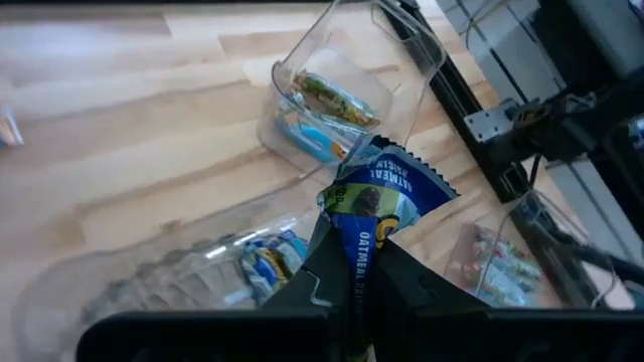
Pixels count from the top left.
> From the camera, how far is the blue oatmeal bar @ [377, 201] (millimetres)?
82
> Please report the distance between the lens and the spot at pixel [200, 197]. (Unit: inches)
13.5
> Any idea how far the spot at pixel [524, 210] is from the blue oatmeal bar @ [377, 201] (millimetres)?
545
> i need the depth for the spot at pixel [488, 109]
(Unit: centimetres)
61.7
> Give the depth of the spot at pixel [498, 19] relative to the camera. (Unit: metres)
2.599
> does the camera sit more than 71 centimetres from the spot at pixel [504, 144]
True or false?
False
